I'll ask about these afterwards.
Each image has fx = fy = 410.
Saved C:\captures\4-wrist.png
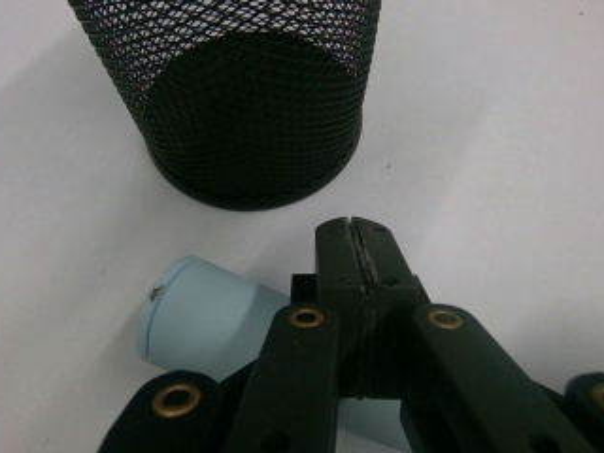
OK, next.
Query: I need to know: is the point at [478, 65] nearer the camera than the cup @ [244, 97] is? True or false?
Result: false
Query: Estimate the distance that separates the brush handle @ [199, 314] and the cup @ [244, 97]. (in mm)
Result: 54 millimeters
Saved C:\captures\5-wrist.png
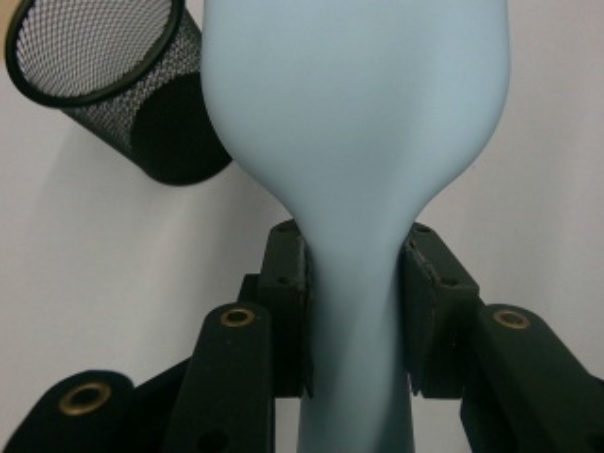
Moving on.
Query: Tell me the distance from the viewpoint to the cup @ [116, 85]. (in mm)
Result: 170 millimeters
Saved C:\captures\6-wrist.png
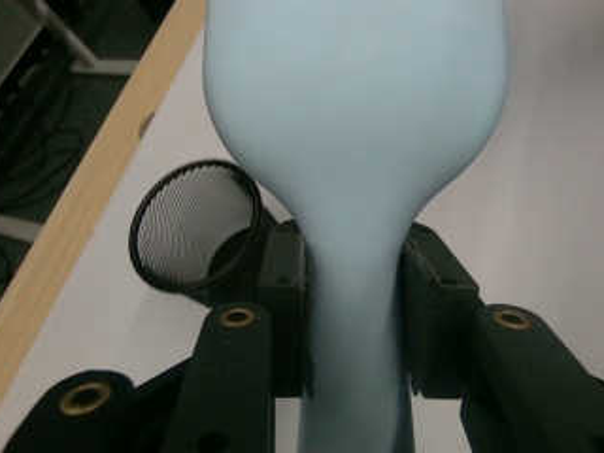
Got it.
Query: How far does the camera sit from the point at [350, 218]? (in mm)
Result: 88 millimeters
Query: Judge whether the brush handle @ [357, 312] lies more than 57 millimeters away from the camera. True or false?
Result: true
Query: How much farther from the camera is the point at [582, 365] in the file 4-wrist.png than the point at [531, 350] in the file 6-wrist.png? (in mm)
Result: 62 millimeters
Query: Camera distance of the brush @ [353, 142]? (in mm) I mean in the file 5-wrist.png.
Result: 80 millimeters
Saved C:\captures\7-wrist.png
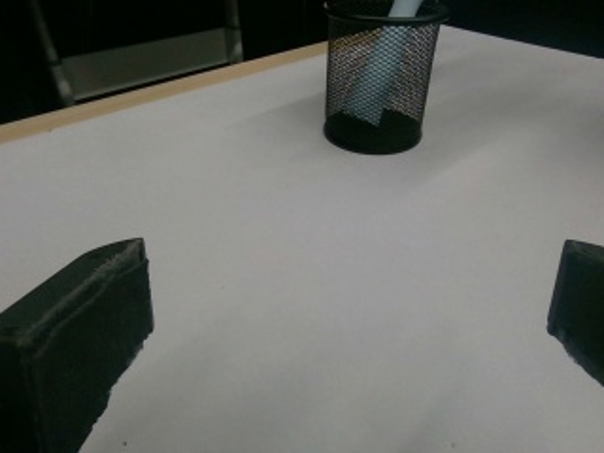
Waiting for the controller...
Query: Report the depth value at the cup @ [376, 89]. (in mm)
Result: 291 millimeters
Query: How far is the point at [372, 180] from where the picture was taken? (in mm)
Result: 292 millimeters
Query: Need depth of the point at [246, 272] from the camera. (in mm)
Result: 219 millimeters
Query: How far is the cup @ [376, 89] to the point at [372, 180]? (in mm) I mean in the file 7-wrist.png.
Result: 65 millimeters
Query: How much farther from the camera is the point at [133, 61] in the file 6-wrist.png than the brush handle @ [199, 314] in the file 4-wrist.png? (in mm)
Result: 1605 millimeters
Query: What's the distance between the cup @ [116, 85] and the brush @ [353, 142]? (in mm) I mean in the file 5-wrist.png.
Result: 132 millimeters
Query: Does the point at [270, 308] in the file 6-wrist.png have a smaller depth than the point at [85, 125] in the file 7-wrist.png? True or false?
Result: true
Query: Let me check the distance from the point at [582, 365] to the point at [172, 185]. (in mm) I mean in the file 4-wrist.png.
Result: 147 millimeters
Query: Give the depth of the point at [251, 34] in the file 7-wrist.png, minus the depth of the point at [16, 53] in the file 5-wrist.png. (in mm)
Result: 1723 millimeters
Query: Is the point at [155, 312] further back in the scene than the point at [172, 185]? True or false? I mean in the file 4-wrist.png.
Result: false
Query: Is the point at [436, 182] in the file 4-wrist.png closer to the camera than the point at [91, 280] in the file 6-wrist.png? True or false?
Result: true
